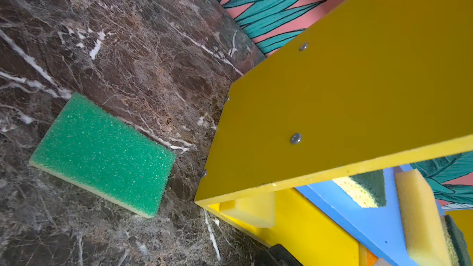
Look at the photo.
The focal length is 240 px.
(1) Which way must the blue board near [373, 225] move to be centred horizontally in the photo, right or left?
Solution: Left
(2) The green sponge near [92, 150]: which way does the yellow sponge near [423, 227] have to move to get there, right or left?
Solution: Left
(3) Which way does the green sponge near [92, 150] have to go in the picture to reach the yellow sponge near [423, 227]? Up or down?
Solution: Down
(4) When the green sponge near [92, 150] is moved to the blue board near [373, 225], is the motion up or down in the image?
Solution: Down
